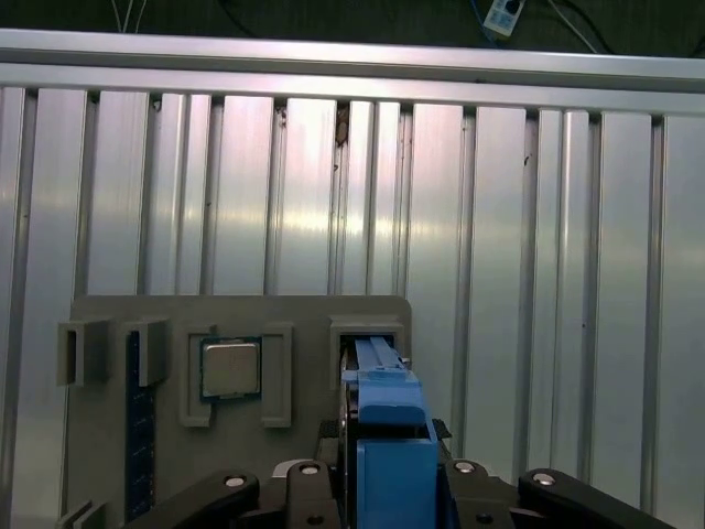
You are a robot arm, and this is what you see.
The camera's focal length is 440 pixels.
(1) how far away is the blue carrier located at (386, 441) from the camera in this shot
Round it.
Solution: Depth: 12 centimetres.
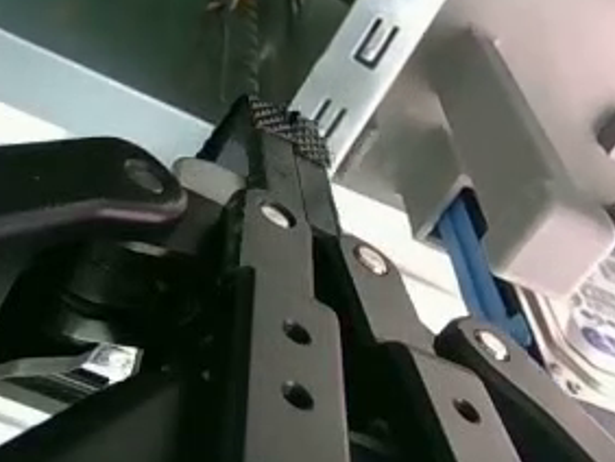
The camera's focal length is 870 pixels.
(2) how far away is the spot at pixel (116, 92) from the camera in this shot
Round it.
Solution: Depth: 21 centimetres.
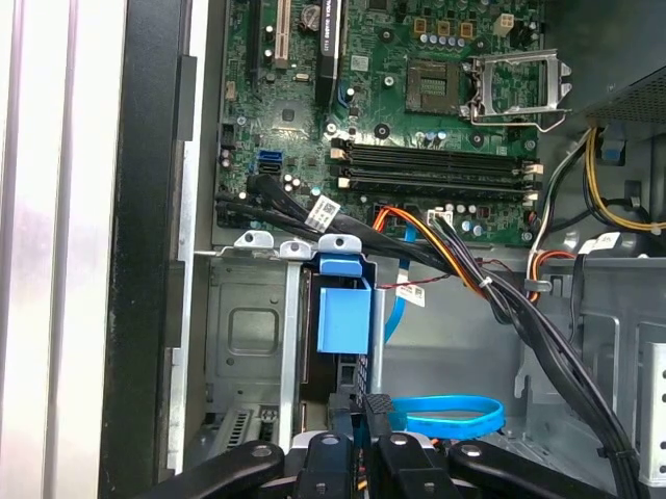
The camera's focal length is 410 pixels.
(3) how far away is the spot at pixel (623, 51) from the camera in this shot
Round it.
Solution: Depth: 25 centimetres.
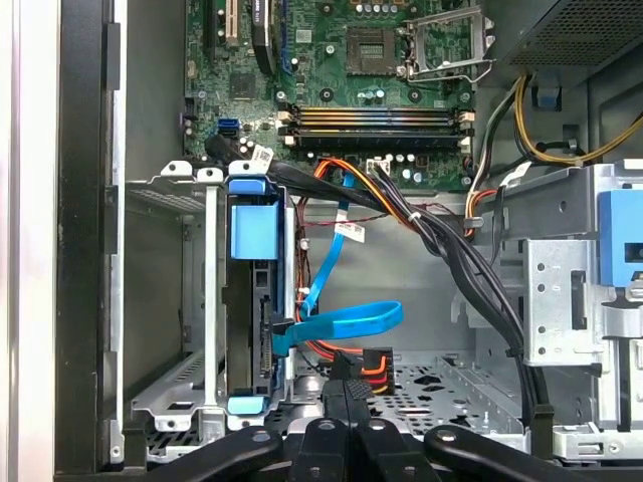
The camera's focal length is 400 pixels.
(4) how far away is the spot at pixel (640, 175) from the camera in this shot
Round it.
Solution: Depth: 19 centimetres.
